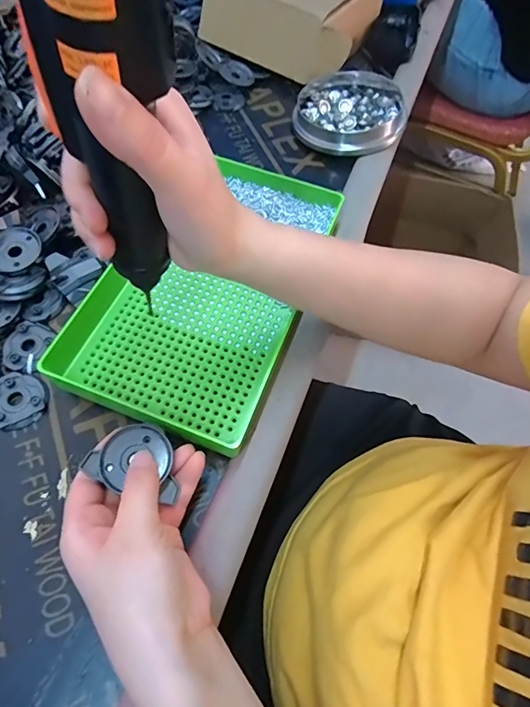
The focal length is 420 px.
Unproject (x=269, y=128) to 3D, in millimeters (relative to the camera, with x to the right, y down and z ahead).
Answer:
(5, -249, 467)

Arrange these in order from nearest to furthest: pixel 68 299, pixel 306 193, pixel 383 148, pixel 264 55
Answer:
pixel 68 299
pixel 306 193
pixel 383 148
pixel 264 55

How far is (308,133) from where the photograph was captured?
0.442 metres

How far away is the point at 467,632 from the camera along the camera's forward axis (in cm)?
26.3

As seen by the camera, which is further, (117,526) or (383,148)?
(383,148)

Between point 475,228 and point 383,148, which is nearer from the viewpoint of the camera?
point 383,148

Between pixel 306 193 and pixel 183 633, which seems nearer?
pixel 183 633

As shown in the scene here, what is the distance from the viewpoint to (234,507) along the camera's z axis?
0.911 ft

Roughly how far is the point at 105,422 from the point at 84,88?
22.6 cm

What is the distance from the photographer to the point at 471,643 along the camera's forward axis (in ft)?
0.852

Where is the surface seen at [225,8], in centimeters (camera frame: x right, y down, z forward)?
(-4.5, -39.8, 48.8)

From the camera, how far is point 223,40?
1.657 feet

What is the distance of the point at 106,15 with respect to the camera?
12.9 cm

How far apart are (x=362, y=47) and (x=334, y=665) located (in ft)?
2.195

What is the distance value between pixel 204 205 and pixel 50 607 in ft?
0.820

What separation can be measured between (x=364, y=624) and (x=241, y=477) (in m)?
0.128

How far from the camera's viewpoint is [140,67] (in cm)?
14.5

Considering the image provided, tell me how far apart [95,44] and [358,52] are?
53.8 centimetres

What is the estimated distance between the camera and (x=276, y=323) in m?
0.338

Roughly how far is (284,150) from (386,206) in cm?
82.6

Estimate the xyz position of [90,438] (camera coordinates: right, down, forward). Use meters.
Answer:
(-0.125, 0.061, 0.302)

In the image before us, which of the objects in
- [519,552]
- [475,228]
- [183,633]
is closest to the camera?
[183,633]

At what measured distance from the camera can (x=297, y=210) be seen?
0.380m
